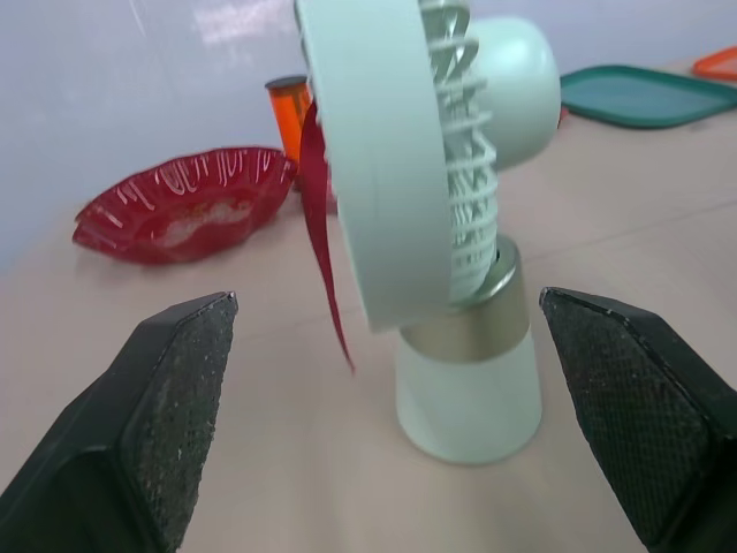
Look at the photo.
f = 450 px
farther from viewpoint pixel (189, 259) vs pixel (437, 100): Pixel (189, 259).
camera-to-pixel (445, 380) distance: 20 cm.
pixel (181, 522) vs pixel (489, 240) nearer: Pixel (181, 522).
